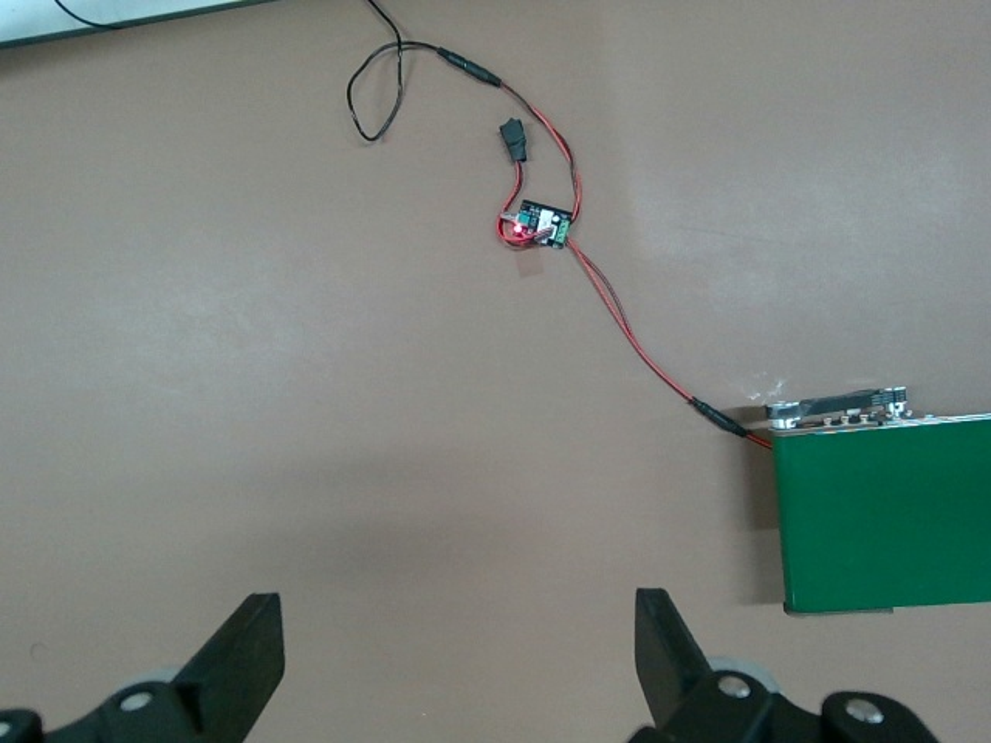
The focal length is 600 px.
Q: Estimate the left/right move needed to align the gripper with the small circuit board located at (548,223). Answer in cm.
A: right: 5.4
Q: Going 66 cm along the direction the fingers point: short of the small circuit board located at (548,223) still? True or false?
A: false
Q: To center the gripper's aim on the small circuit board located at (548,223), which vertical direction in the camera picture?
A: up
